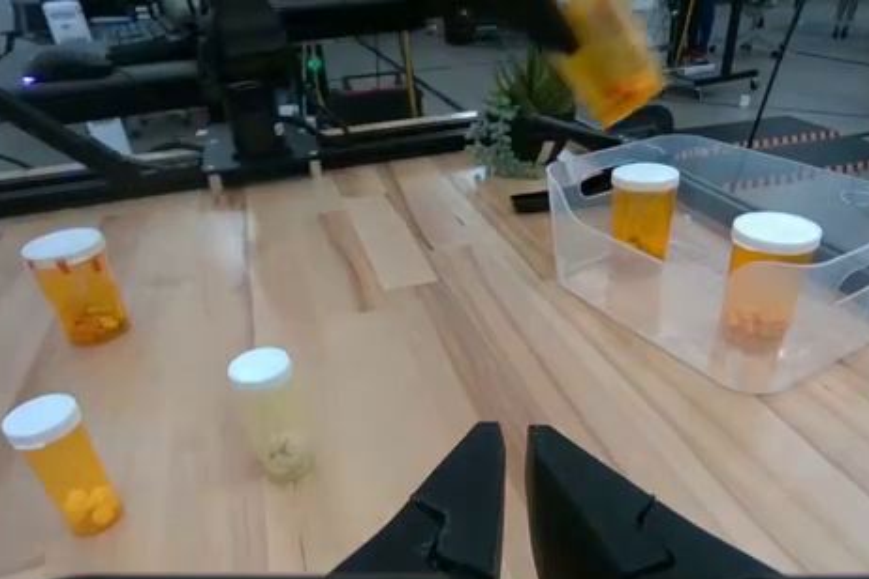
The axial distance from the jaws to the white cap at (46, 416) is 0.125 m.
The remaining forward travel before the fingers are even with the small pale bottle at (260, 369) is 0.153 m.
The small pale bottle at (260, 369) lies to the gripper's left.
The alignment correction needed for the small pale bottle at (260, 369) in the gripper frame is 0.101 m to the left and 0.051 m down.
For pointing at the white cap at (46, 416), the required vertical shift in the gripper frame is down.
